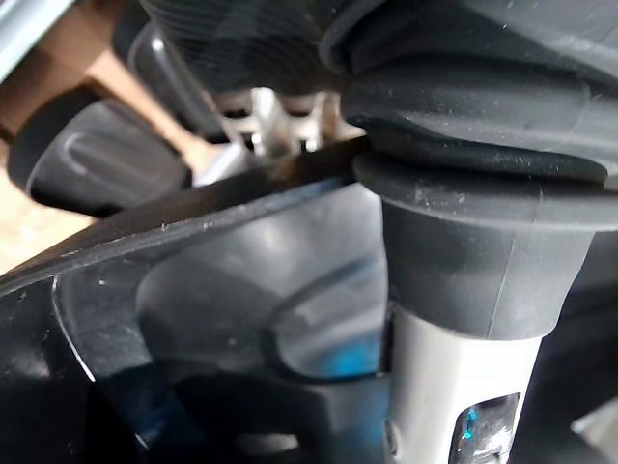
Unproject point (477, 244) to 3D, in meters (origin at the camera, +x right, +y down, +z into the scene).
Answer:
(0.033, 0.000, 0.062)

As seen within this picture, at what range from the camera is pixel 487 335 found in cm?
7.2

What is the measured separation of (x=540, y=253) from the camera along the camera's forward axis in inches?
2.45

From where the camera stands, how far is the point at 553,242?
0.201ft

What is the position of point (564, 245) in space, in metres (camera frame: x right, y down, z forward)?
(0.051, 0.000, 0.062)

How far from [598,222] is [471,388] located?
0.167 feet

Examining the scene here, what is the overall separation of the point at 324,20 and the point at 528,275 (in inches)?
2.79

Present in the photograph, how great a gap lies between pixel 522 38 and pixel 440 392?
0.09 metres

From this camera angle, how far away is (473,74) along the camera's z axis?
53mm

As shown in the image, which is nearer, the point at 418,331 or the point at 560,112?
the point at 560,112

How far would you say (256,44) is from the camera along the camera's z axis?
0.08 meters

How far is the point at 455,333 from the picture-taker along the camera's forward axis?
0.247ft

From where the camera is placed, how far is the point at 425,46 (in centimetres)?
5.6

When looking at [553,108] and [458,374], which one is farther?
[458,374]

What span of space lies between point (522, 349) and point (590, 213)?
0.117ft

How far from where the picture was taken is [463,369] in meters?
0.08

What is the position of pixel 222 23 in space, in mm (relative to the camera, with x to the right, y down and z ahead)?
(-26, -57, 77)

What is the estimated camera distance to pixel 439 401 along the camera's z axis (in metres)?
0.09

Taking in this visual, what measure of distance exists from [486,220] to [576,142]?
0.02 m

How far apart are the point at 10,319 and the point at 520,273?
19.4 cm

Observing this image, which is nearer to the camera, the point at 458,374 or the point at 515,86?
the point at 515,86
